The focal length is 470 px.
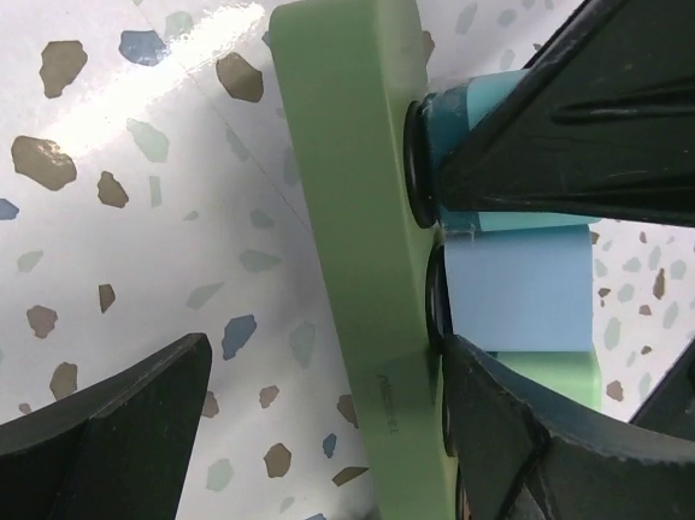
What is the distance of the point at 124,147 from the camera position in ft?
0.518

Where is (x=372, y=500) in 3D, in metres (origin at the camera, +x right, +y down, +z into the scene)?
(0.012, 0.117, 0.226)

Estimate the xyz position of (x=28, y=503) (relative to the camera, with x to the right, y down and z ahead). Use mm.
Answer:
(-43, 33, 63)

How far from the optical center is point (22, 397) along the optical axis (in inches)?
6.14

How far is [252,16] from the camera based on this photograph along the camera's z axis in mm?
169

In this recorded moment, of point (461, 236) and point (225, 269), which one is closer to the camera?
point (461, 236)

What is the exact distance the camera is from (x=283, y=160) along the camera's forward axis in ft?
0.597

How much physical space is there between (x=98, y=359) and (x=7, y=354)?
27 mm

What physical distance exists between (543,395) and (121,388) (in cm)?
8.6

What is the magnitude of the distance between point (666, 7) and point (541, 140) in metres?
0.033

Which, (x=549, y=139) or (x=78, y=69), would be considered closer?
(x=549, y=139)

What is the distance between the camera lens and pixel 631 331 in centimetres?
29.4

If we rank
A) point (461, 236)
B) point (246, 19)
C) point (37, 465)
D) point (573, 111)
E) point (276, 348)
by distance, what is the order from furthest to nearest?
point (276, 348) → point (246, 19) → point (461, 236) → point (573, 111) → point (37, 465)

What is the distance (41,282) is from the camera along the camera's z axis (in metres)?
0.153

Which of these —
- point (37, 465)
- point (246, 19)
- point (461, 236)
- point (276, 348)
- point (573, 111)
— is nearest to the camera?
point (37, 465)

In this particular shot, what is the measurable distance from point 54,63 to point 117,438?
0.400 ft

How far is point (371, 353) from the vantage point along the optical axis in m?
0.142

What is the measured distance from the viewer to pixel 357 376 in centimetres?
14.6

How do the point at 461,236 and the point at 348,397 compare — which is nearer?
the point at 461,236

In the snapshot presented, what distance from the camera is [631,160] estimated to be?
103 mm

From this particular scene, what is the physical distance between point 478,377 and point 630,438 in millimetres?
39

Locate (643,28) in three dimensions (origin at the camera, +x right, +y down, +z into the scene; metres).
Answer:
(0.057, -0.045, 0.090)

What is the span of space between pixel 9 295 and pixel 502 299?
0.512ft
